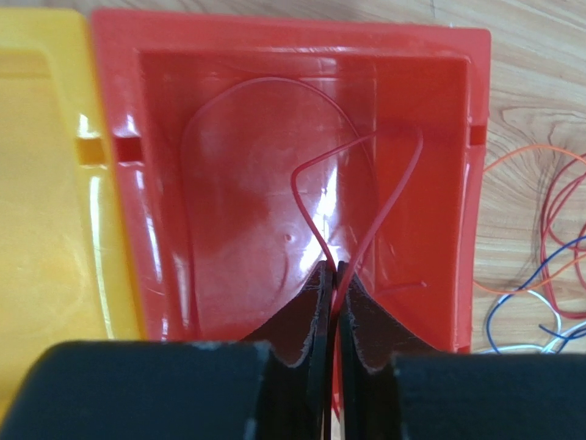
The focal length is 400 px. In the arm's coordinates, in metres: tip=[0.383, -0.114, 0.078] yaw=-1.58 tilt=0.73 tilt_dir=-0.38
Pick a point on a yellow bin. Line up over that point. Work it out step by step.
Yellow bin: pixel (36, 292)
Spot straight below the gripper: (297, 235)
Error right in the picture: about -0.123 m
Error up in the picture: about -0.020 m
Picture right, in the arm's axes = (cos(yaw), sin(yaw)) = (cos(-1.58), sin(-1.58)) = (-0.009, -1.000)
Picture up, in the arm's axes = (-sin(yaw), cos(yaw)) = (1.000, -0.009)
Move = error right * picture right + error up * picture up = -0.123 * (-0.009, -1.000) + (-0.020) * (1.000, -0.009) = (-0.019, 0.123) m
Target = tip + move = (0.383, -0.114) + (-0.019, 0.123) = (0.364, 0.009) m
Distance to move = sqrt((-0.019)^2 + 0.123^2) = 0.124 m
Lined up before the move (within 0.02 m)? 0.124 >= 0.02, so no
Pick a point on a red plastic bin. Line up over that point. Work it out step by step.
Red plastic bin: pixel (210, 151)
Spot straight below the gripper: (297, 235)
Error right in the picture: about -0.042 m
Error up in the picture: about 0.044 m
Picture right, in the arm's axes = (cos(yaw), sin(yaw)) = (cos(-1.58), sin(-1.58)) = (-0.009, -1.000)
Picture up, in the arm's axes = (-sin(yaw), cos(yaw)) = (1.000, -0.009)
Move = error right * picture right + error up * picture up = -0.042 * (-0.009, -1.000) + 0.044 * (1.000, -0.009) = (0.044, 0.042) m
Target = tip + move = (0.383, -0.114) + (0.044, 0.042) = (0.427, -0.072) m
Distance to move = sqrt(0.044^2 + 0.042^2) = 0.061 m
Lined up before the move (within 0.02 m)? 0.061 >= 0.02, so no
